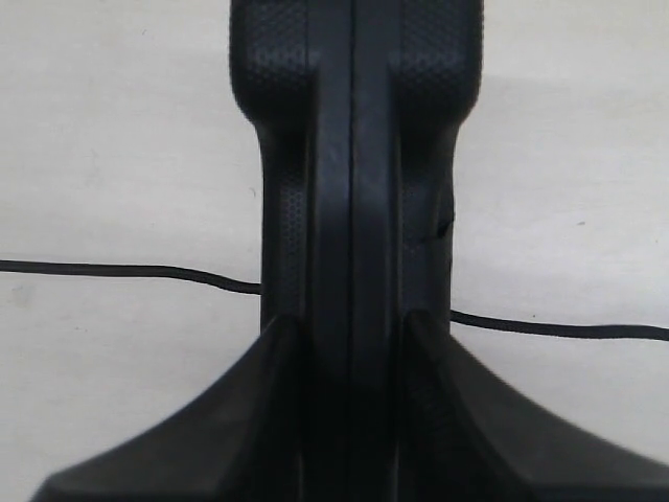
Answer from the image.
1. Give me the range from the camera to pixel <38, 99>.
36.1 centimeters.
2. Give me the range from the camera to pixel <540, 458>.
5.9 centimeters.
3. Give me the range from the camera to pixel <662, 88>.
31.9 centimeters.
